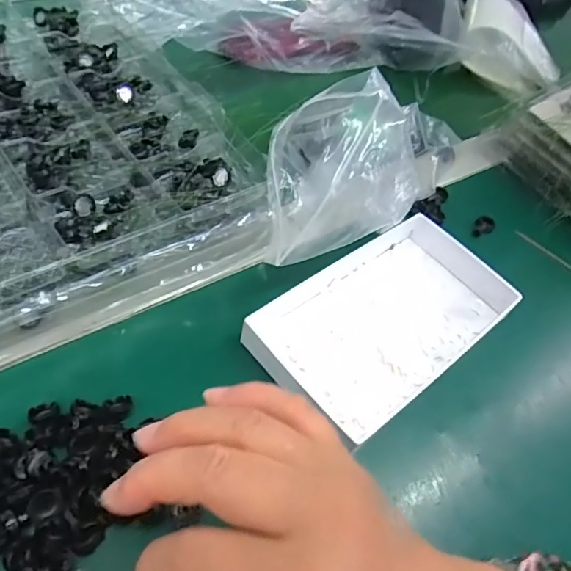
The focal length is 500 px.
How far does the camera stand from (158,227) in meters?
0.33

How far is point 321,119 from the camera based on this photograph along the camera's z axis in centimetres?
32.2

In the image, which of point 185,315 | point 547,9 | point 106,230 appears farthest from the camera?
point 547,9

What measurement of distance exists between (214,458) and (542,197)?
420 mm

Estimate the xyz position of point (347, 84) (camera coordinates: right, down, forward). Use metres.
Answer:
(0.043, -0.138, 0.347)

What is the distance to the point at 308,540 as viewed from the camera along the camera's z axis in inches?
5.81

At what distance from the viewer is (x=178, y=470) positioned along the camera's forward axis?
16.3 centimetres

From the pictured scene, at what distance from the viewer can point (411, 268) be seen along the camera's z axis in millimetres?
396

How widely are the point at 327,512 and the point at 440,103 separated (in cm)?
60.2

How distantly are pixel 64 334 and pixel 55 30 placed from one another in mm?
294

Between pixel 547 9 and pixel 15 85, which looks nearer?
pixel 15 85

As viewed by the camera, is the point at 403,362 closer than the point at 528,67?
Yes

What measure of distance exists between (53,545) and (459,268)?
31.5 cm

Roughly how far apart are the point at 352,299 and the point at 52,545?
229 millimetres

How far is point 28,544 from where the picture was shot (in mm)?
237

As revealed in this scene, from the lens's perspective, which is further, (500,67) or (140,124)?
(500,67)

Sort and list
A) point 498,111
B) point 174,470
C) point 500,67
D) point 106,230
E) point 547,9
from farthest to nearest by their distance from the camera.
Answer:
point 547,9
point 500,67
point 498,111
point 106,230
point 174,470

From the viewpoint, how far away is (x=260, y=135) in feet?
1.17

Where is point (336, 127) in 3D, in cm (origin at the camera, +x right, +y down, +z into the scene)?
(3.2, -9.9, 31.7)

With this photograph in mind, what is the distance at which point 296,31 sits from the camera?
0.56m

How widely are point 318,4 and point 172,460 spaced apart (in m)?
0.57

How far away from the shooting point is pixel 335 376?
0.32 m

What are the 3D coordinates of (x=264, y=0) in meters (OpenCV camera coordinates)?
(-0.025, -0.336, 0.594)
